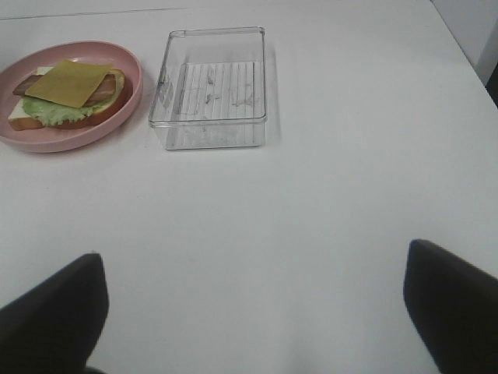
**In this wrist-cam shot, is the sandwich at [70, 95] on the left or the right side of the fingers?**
left

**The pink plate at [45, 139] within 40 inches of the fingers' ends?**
yep

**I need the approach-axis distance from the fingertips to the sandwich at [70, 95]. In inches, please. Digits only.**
14.9

